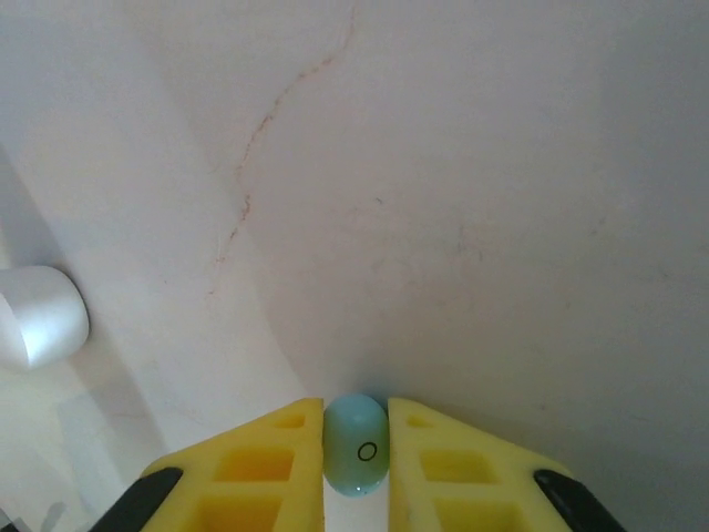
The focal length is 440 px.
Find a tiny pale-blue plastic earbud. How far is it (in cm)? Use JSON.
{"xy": [356, 449], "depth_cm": 8.5}
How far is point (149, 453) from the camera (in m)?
0.180
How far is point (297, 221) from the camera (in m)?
0.094
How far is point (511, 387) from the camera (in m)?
0.076
